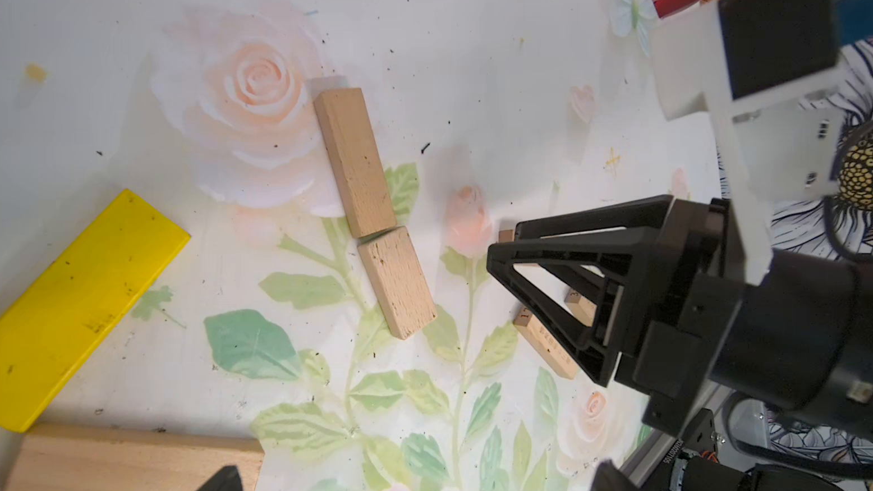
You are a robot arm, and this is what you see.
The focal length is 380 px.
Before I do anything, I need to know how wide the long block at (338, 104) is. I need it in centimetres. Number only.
2.7

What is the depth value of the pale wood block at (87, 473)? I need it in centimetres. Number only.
14.9

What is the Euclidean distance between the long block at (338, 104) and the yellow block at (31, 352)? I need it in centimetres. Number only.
16.4

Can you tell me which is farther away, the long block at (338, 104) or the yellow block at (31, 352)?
long block

